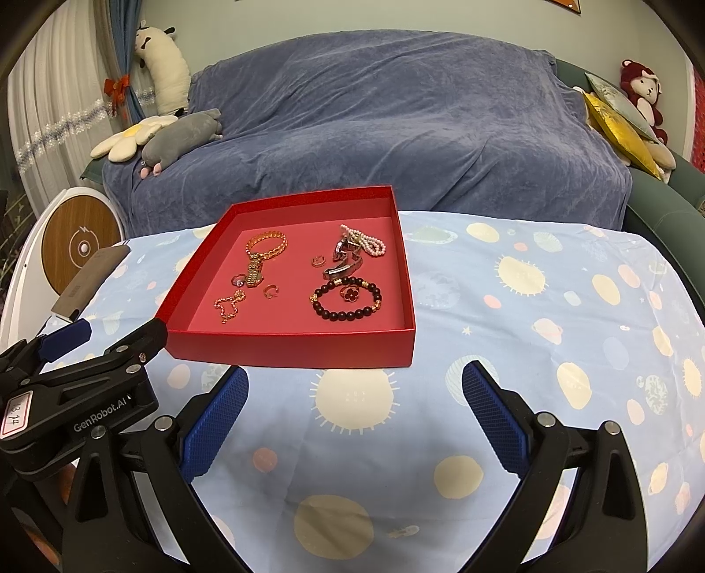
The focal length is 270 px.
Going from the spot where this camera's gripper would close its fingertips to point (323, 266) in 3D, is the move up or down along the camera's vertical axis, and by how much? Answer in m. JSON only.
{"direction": "up", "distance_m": 0.060}

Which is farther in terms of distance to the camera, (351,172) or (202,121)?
(202,121)

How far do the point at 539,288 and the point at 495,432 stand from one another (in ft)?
0.81

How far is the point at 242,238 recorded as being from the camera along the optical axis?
1.254ft

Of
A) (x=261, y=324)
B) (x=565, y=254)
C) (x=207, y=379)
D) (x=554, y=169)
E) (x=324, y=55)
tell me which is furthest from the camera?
(x=324, y=55)

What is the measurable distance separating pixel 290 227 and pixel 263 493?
1.103 feet

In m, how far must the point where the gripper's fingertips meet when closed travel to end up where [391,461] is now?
0.09

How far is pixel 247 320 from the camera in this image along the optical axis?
0.27m

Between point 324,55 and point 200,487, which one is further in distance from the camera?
point 324,55

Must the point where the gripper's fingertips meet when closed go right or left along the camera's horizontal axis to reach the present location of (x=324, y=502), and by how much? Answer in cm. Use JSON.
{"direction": "left", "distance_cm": 2.0}

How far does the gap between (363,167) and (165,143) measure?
89.0cm

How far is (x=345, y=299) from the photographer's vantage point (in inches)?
10.57

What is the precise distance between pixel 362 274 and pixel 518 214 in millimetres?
683

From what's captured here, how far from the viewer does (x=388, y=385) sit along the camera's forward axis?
0.20 meters

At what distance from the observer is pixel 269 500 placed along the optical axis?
0.453 ft

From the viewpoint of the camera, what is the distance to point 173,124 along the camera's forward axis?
0.87 m

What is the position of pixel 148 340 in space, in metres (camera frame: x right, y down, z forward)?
(-0.107, 0.028, 0.111)

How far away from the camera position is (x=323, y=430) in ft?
0.59

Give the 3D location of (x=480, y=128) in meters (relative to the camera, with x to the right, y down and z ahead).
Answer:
(0.446, -0.552, 0.757)

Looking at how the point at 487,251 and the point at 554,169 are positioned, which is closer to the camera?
the point at 487,251

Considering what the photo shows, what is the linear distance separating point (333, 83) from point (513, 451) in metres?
1.25

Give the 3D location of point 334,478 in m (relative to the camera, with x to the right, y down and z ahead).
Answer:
(-0.012, 0.130, 0.151)

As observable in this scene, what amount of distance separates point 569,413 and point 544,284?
154 mm

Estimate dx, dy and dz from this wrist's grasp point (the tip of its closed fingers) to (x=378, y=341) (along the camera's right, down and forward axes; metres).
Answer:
(0.017, 0.001, 0.055)

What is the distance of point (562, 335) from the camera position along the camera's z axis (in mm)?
205

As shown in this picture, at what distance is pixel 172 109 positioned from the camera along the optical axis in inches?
45.31

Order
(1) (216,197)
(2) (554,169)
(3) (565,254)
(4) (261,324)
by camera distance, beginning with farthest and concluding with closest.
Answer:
(1) (216,197) → (2) (554,169) → (3) (565,254) → (4) (261,324)
